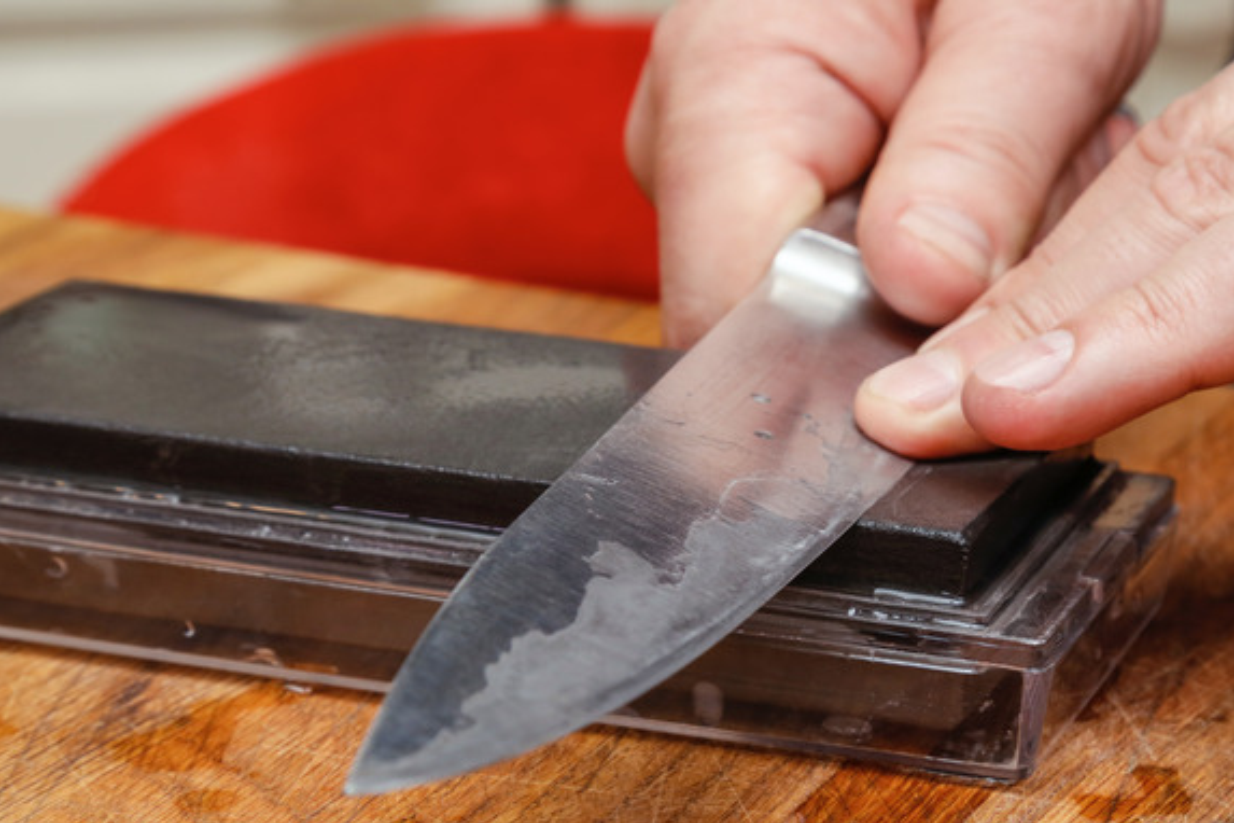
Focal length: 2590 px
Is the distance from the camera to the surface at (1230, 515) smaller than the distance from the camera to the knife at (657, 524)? No
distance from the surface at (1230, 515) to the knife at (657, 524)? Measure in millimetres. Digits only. 198
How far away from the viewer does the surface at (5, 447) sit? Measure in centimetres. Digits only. 55.9
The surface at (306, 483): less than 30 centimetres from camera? No
